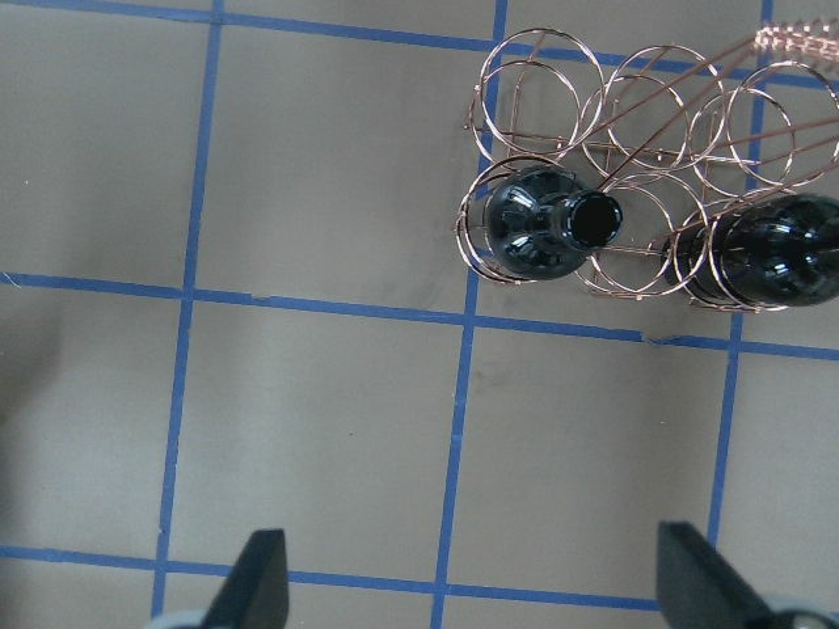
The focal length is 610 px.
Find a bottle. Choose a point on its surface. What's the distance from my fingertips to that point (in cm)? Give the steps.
Where the fingertips would meet: pixel (467, 534), depth ~ 16.0 cm
Bottle: pixel (569, 228), depth ~ 28.0 cm
Forward = object depth - fingertip depth = 28.0 - 16.0 = 12.0 cm
Right of the fingertips ~ 5.6 cm
Down from the fingertips ~ -9.7 cm
Total distance = sqrt(forward**2 + right**2 + down**2) = sqrt(12.0**2 + 5.6**2 + (-9.7)**2) = 16.4 cm
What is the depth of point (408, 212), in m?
0.531
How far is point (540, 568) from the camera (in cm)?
54.2
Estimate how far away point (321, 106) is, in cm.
52.6
